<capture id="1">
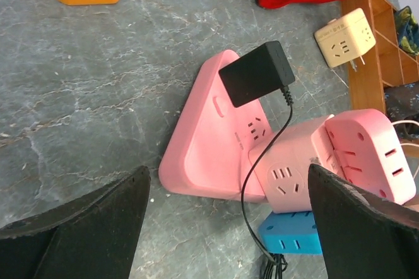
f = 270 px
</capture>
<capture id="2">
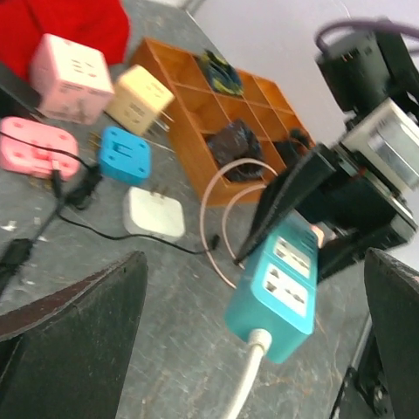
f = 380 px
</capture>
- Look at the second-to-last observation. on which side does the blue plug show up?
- Right
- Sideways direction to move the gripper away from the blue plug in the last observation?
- Right
